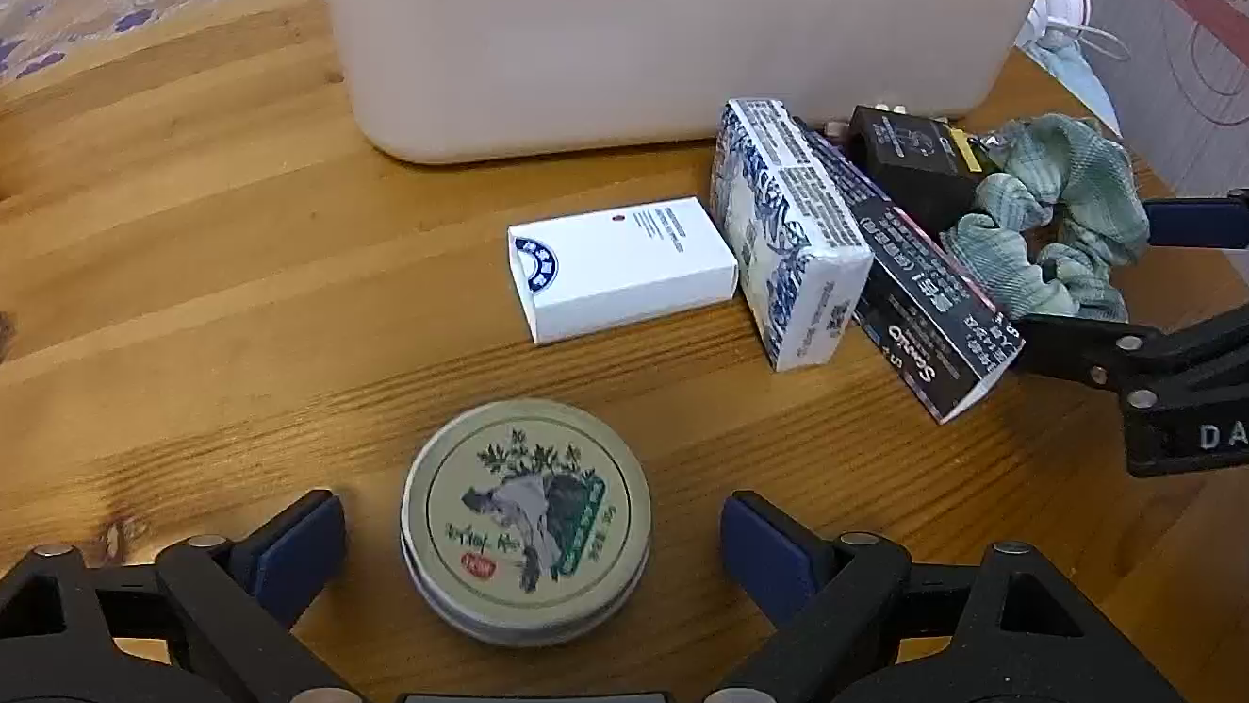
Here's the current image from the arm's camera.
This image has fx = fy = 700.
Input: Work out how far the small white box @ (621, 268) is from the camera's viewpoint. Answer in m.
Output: Approximately 0.190 meters.
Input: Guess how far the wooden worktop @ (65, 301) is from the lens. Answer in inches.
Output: Roughly 8.0 inches from the viewpoint.
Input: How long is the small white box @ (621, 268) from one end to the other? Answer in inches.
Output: Maybe 2.4 inches.
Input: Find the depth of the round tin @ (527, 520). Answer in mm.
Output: It's roughly 141 millimeters from the lens.
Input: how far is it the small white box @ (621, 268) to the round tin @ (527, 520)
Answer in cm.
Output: 7.9 centimeters or so.
